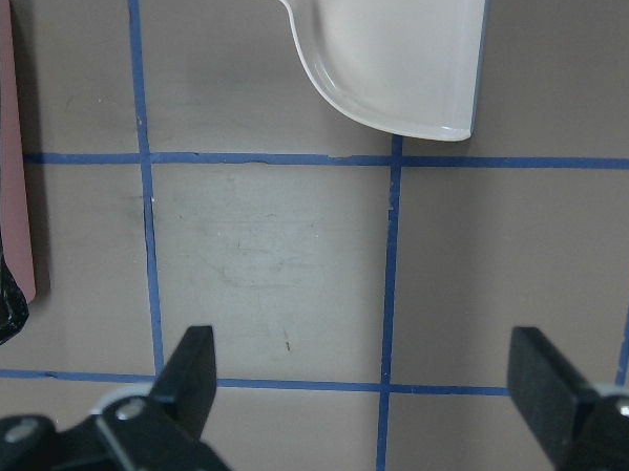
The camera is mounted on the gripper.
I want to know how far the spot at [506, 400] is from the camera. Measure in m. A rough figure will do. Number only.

0.49

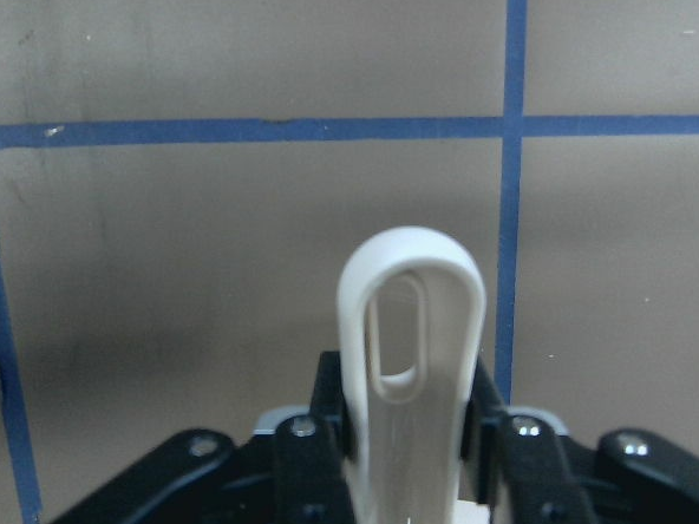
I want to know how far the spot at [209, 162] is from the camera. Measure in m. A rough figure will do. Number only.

0.24

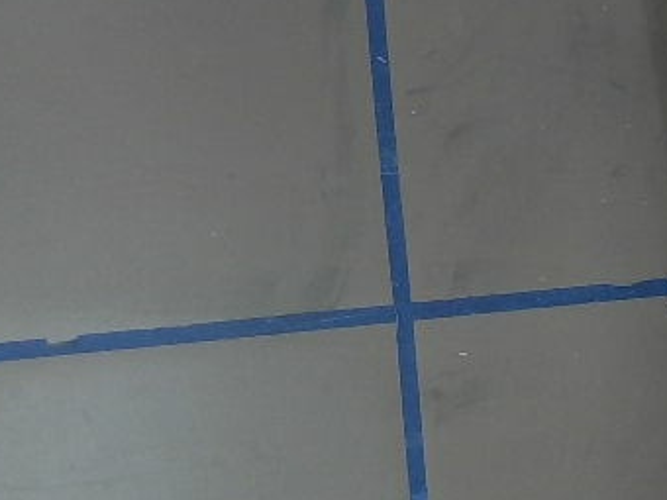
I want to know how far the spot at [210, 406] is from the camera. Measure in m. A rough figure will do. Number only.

0.51

